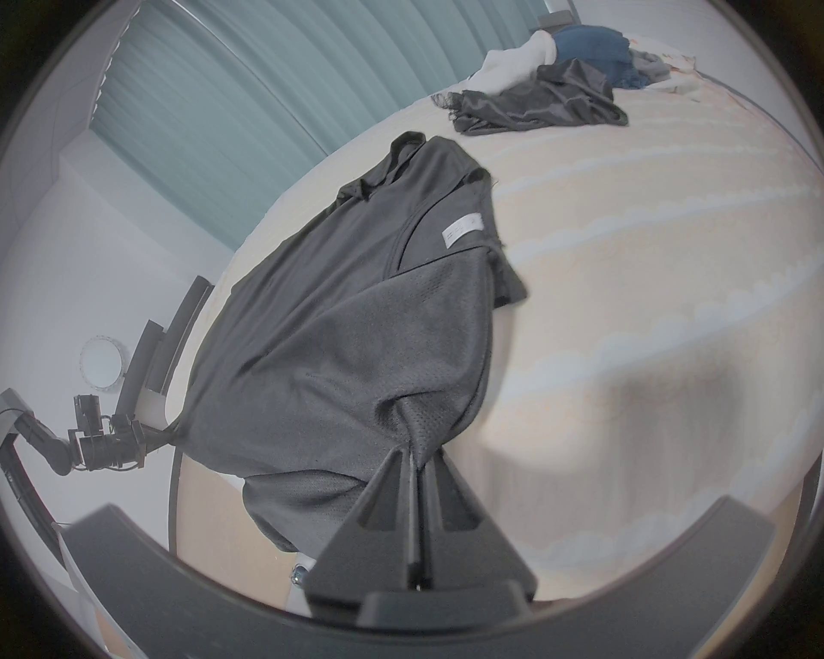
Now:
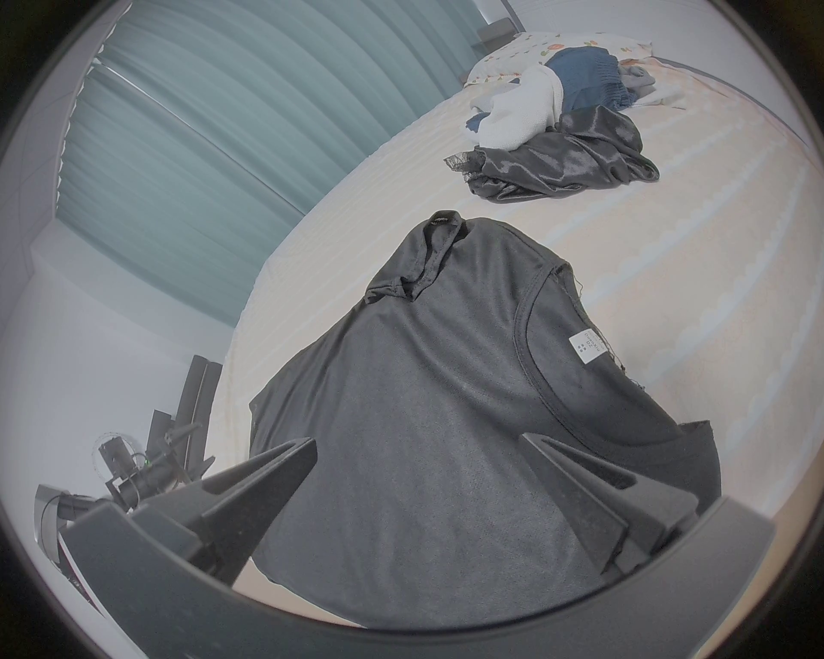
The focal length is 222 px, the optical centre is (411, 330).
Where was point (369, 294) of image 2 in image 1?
[340, 195]
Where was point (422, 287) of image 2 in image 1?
[377, 190]
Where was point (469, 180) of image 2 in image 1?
[454, 119]
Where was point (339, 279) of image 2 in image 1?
[327, 197]
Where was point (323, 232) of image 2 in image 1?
[334, 166]
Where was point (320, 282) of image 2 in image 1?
[313, 201]
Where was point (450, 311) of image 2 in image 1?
[386, 204]
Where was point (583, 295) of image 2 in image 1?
[497, 189]
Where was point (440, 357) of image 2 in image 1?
[363, 236]
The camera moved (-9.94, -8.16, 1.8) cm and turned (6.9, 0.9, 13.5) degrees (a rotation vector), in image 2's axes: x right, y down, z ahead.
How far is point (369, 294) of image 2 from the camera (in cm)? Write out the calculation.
Match in image 1: (340, 195)
Lens distortion: too large to triangulate
Depth ~ 30.0 cm
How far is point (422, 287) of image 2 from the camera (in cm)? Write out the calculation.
Match in image 1: (377, 190)
Lens distortion: too large to triangulate
Depth ~ 25.9 cm
